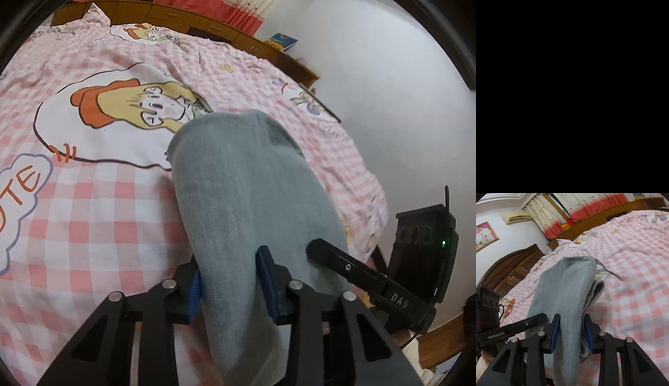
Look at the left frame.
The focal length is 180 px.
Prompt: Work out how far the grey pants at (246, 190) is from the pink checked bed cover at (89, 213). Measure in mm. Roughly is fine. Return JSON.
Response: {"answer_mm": 115}

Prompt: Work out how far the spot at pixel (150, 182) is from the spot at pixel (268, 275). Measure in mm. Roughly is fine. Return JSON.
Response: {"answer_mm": 119}

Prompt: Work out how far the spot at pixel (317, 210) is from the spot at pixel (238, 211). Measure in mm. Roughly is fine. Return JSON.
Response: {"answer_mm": 87}

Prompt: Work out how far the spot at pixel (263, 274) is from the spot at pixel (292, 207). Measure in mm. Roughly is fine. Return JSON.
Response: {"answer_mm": 74}

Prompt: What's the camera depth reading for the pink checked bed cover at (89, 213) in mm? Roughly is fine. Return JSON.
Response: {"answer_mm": 101}

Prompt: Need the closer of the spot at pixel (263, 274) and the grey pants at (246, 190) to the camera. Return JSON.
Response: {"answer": "spot at pixel (263, 274)"}

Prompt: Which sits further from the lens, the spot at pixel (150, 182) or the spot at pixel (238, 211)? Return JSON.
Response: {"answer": "spot at pixel (150, 182)"}

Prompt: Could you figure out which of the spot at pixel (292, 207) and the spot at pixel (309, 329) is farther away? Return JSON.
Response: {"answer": "spot at pixel (292, 207)"}

